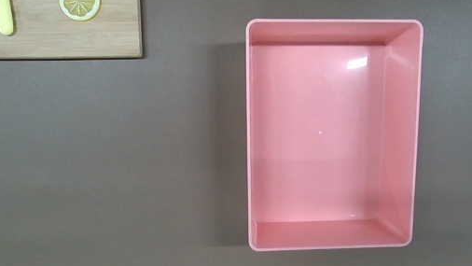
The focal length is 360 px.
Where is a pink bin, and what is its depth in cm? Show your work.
Location: (401, 122)
Edges: (334, 21), (334, 247)
Size in the image = 247 − 21 = 226 px
True size ≈ 32.2 cm
Depth = focal length × true size ÷ size in the image = 360 × 32.2 ÷ 226 = 51.3 cm
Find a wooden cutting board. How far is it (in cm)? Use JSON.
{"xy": [112, 28], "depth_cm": 55.4}
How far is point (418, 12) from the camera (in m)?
0.578
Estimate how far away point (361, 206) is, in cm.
62.2
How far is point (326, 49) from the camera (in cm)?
58.1
